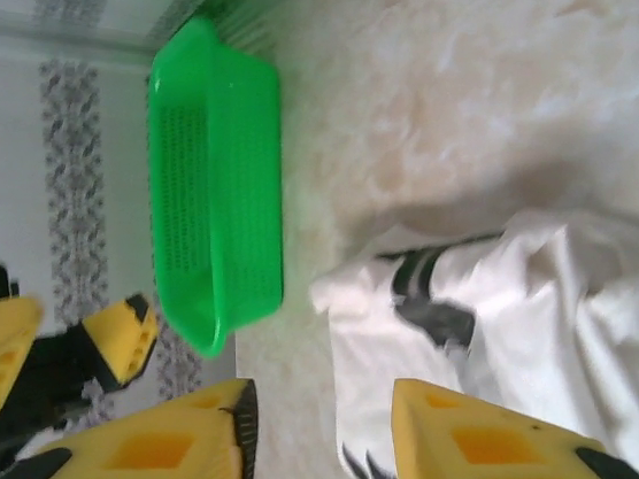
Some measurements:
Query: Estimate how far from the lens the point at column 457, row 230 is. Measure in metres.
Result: 0.324 m
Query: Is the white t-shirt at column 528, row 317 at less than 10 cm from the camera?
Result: no
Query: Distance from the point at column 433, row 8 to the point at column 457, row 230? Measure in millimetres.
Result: 163 mm
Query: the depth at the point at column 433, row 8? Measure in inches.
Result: 12.8 in
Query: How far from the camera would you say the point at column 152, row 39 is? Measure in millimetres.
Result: 624 mm
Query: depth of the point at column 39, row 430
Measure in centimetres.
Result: 27.9 cm
